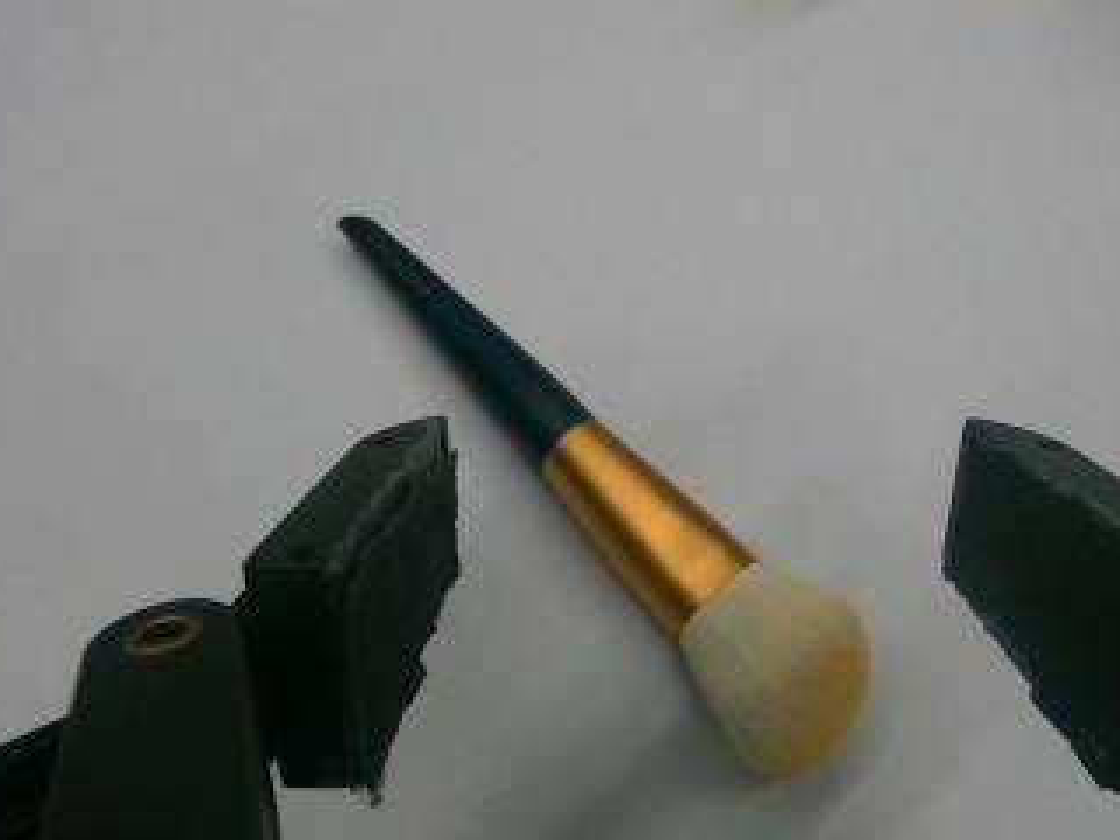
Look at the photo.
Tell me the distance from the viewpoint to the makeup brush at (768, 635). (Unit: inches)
Around 5.4 in.

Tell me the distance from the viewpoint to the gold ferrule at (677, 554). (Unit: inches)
Around 5.8 in.

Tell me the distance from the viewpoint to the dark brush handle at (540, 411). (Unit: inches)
Around 6.7 in.

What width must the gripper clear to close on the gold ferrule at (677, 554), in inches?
I'd put it at 0.7 in.

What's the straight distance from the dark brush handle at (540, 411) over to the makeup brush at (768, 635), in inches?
They're about 2.7 in apart.

